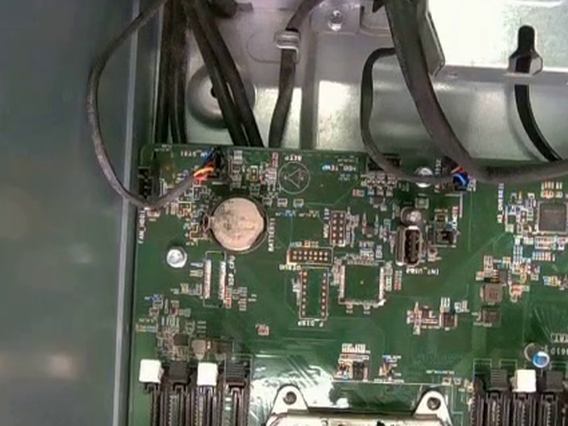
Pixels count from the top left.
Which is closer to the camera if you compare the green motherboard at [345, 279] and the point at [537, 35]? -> The point at [537, 35]
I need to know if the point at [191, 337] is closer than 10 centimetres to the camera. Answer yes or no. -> No
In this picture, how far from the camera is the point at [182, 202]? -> Roughly 21.0 centimetres
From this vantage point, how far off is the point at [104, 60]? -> Roughly 17.6 centimetres
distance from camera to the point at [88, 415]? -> Roughly 18.0 centimetres
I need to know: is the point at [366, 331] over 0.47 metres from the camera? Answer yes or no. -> No
